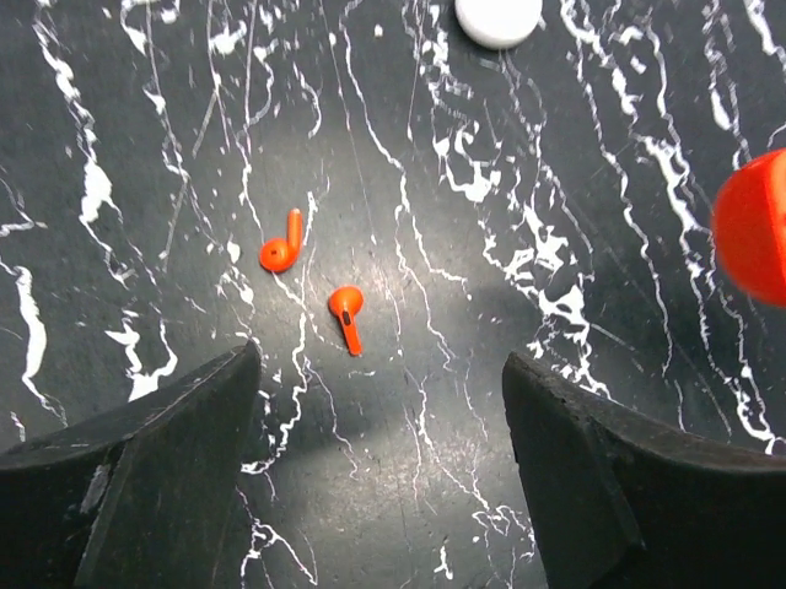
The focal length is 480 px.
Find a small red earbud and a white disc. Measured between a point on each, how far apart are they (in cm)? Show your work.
Small red earbud: pixel (279, 254), depth ≈ 22.6 cm
White disc: pixel (495, 23), depth ≈ 26.6 cm
Gap across the image ≈ 17.3 cm
Depth gap = 26.6 - 22.6 = 4.0 cm
Straight-line distance = sqrt(gap across the image^2 + depth gap^2) = sqrt(17.3^2 + 4.0^2) = 17.8 cm
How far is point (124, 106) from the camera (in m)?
0.23
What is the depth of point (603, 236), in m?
0.28
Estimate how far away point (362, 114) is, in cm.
25.6
